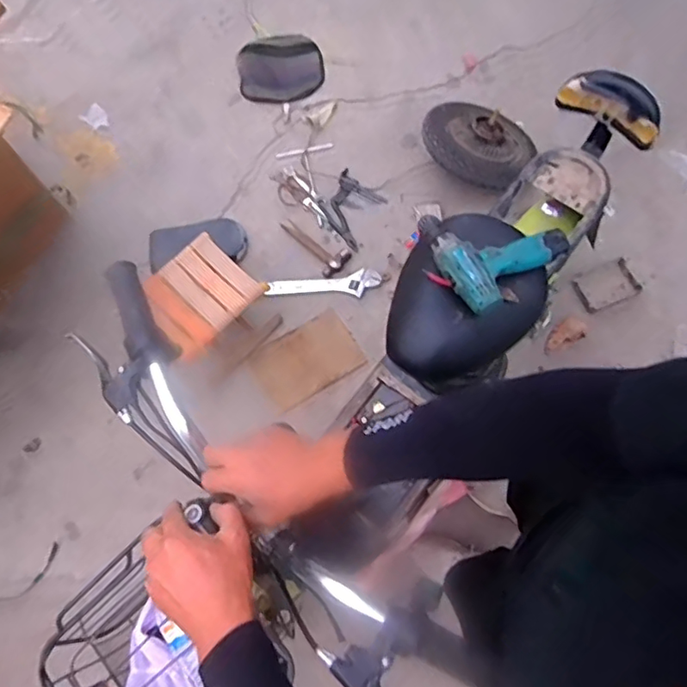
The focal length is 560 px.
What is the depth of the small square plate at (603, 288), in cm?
158.8
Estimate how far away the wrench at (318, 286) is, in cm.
164.2
